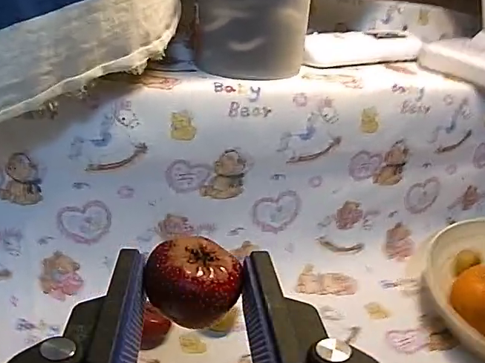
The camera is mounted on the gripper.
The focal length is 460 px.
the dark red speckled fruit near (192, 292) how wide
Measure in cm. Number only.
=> 2.4
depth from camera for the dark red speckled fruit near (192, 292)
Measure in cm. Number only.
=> 10.7
